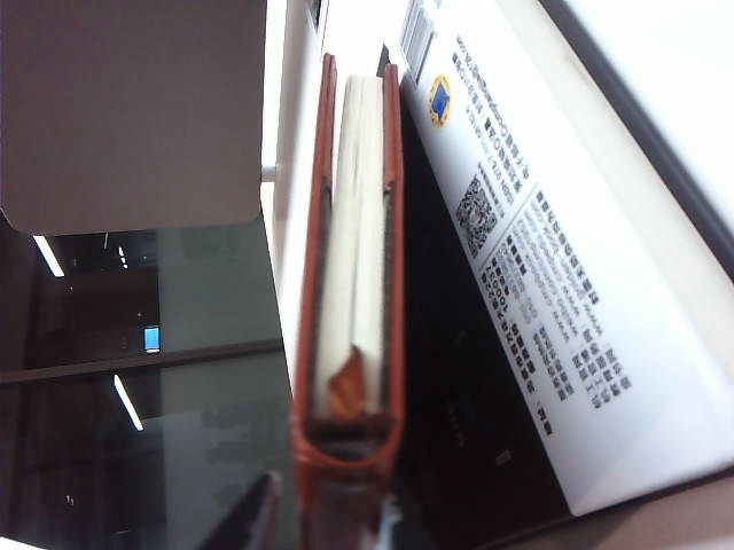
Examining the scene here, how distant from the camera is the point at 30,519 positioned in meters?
2.368

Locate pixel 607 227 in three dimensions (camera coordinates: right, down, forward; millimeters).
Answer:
(44, -9, 99)

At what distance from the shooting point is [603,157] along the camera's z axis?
0.105 metres

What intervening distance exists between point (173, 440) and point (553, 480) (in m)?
2.760

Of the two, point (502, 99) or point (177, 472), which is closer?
point (502, 99)

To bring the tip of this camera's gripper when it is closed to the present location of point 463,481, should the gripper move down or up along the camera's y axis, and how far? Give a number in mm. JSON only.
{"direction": "down", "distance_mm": 30}

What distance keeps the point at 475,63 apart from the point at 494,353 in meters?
0.077

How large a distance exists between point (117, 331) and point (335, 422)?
317.8 centimetres

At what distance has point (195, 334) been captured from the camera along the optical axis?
2882mm

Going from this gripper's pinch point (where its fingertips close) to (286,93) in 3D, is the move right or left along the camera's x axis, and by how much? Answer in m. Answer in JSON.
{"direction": "left", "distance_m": 0.088}

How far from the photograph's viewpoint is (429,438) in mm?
191

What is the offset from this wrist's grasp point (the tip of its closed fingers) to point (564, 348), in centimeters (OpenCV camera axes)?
(5.0, -2.1, 1.7)

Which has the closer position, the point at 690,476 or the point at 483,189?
the point at 690,476

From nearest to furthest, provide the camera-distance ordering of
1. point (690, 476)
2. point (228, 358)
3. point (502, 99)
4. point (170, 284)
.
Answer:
point (690, 476) < point (502, 99) < point (228, 358) < point (170, 284)

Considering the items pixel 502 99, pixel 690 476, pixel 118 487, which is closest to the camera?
pixel 690 476

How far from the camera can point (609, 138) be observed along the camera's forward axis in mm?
109

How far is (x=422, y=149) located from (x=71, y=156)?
1.902 ft

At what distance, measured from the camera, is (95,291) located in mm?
3057

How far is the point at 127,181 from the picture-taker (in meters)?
0.666

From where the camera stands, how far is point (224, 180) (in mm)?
706

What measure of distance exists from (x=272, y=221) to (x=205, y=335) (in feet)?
7.314

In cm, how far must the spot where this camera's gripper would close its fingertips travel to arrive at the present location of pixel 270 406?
271.8

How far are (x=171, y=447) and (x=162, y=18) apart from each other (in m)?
2.452

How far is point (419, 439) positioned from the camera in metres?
0.202

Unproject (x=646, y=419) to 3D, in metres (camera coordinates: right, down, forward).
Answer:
(0.048, 0.026, 0.093)

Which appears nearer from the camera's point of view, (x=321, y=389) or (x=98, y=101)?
(x=321, y=389)

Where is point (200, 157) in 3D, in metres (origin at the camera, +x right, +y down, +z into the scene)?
(-0.219, -0.146, 0.659)
